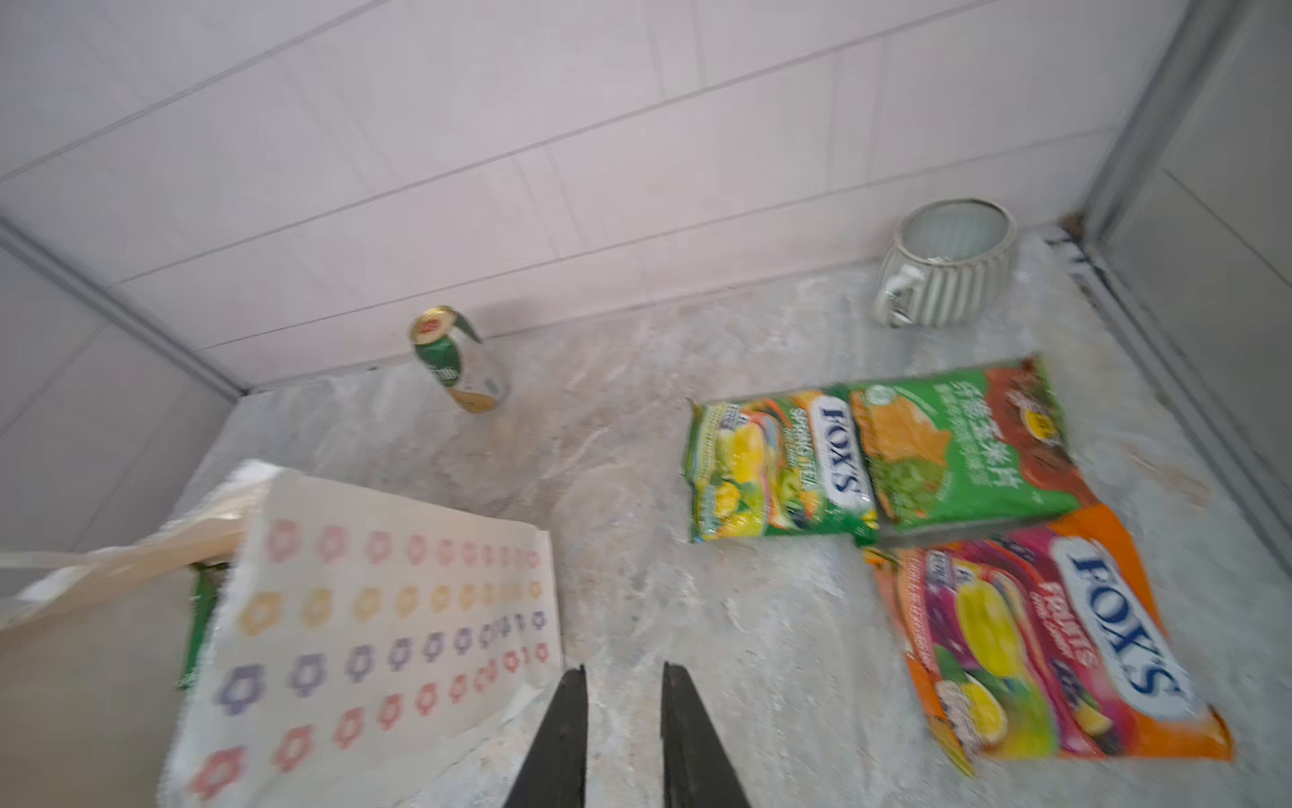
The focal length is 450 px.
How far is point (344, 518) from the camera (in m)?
0.204
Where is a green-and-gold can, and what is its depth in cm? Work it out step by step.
Pixel: (451, 351)
Edges: (435, 377), (482, 342)
Size in pixels = √((482 − 435)² + (377 − 342)²) = 59 px
Physical size ≈ 6.2 cm
Depth = focal length × physical size ÷ size in pixels = 450 × 6.2 ÷ 59 = 47.3 cm
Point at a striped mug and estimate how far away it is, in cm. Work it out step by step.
Pixel: (930, 264)
Edges: (945, 200), (945, 325)
Size in pixels = 325 − 200 = 125 px
Physical size ≈ 11.4 cm
Depth = focal length × physical size ÷ size in pixels = 450 × 11.4 ÷ 125 = 41.0 cm
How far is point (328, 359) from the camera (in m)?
0.730
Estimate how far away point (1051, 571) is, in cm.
29.4
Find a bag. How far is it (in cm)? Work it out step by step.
Pixel: (774, 466)
Edges: (691, 484), (862, 463)
Size in pixels = √((862 − 691)² + (484 − 463)²) = 172 px
Physical size ≈ 13.9 cm
Depth = focal length × physical size ÷ size in pixels = 450 × 13.9 ÷ 172 = 36.4 cm
